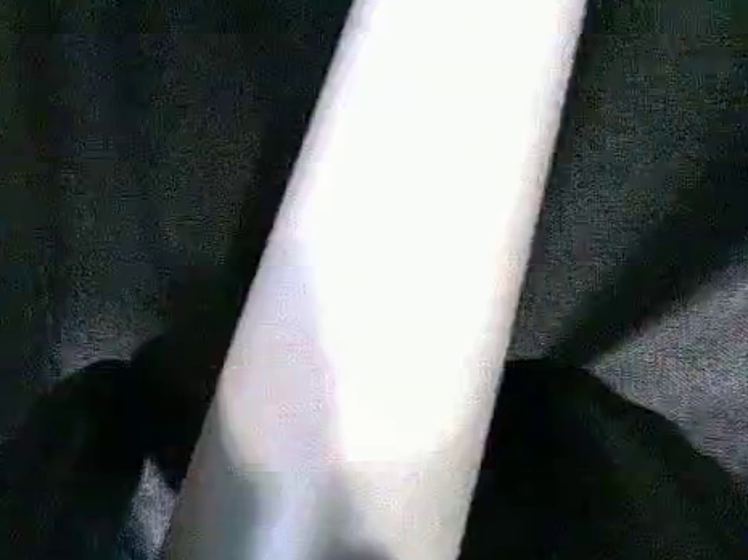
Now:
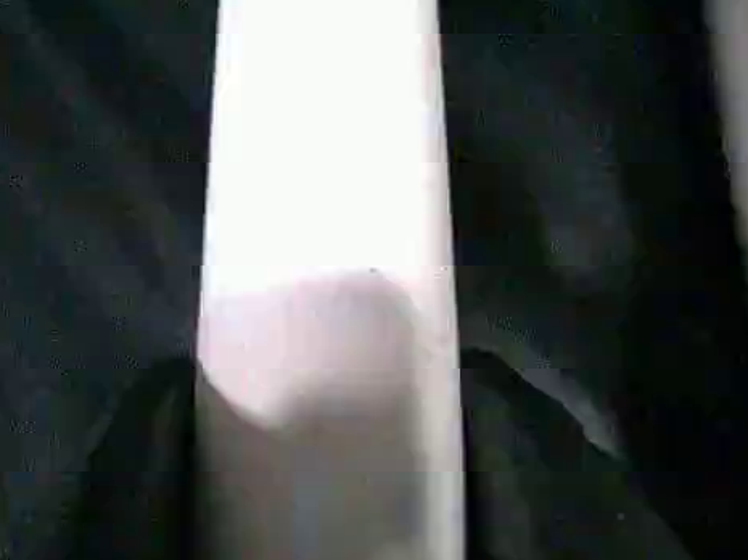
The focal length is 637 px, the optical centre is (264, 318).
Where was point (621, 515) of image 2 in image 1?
on the gripper
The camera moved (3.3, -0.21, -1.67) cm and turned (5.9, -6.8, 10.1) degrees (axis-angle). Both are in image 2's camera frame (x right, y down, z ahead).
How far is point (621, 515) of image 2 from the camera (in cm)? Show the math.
In image 1: it moves with the camera, so can't triangulate
Depth ≈ 6.4 cm
